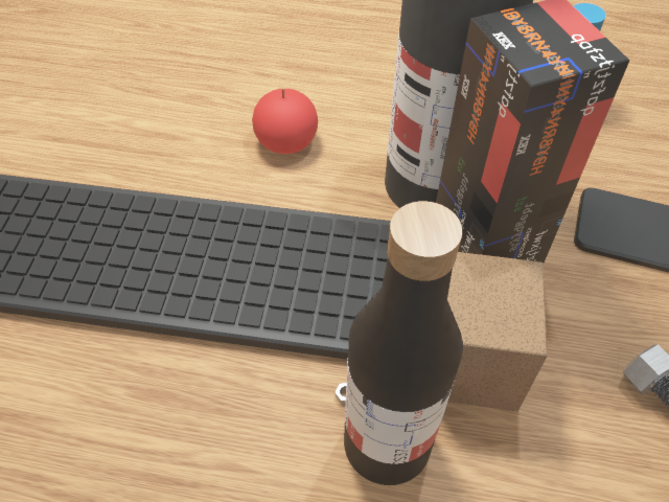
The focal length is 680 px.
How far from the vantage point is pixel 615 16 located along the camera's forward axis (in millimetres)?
776

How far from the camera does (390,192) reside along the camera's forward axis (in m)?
0.600

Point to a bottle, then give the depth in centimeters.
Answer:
[405, 349], 32.6 centimeters

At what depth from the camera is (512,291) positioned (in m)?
0.447

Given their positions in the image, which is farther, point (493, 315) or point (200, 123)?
point (200, 123)

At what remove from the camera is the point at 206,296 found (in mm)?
520

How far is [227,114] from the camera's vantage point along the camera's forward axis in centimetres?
67.0

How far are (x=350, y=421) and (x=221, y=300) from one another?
0.159 meters

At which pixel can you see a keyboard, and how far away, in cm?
[187,265], 53.8 cm

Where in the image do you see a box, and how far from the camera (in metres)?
(498, 328), 0.429 metres

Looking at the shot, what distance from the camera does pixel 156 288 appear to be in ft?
1.720

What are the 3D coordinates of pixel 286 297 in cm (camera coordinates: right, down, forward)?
(-3.6, 3.5, 52.0)

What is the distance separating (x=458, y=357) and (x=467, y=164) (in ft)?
0.571

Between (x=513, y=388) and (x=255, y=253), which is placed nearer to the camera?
(x=513, y=388)

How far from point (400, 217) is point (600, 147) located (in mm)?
429

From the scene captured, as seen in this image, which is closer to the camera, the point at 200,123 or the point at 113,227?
the point at 113,227

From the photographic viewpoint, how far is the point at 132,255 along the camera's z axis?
1.785ft

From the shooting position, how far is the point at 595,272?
1.830ft

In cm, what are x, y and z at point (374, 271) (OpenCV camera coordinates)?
(3.2, 1.6, 53.9)

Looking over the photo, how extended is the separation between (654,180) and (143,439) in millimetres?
489
